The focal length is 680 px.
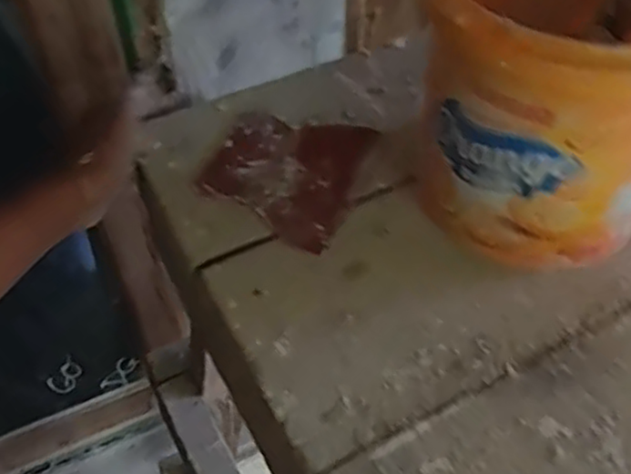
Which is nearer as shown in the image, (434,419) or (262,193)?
(434,419)

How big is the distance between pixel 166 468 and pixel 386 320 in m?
0.717

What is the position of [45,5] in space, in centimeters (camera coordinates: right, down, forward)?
(-22.9, -19.6, 57.0)

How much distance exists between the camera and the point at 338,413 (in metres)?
0.362

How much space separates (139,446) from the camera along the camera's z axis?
1.086 meters

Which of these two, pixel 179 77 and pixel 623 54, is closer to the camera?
pixel 623 54

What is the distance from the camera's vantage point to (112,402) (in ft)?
3.256

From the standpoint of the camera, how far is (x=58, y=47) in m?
0.599

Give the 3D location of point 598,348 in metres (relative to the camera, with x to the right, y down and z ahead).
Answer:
(0.158, 0.062, 0.381)

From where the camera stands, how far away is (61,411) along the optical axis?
0.956 meters

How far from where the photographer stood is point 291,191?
46.1 centimetres

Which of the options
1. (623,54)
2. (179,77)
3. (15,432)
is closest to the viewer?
(623,54)

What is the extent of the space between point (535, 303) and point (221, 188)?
0.216 m

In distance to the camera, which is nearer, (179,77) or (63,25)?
(63,25)

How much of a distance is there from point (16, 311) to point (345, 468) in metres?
0.588

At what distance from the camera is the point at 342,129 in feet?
1.654

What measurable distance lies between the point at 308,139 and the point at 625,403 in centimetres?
26.7

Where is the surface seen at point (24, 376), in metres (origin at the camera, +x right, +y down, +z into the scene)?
(-0.381, 0.183, 0.878)

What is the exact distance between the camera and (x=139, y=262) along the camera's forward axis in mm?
825

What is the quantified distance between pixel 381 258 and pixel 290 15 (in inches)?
14.50

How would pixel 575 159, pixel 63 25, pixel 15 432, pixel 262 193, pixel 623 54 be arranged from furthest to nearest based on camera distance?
pixel 15 432 → pixel 63 25 → pixel 262 193 → pixel 575 159 → pixel 623 54

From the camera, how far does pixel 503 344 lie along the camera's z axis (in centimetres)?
38.3

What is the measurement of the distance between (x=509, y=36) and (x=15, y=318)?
697 millimetres
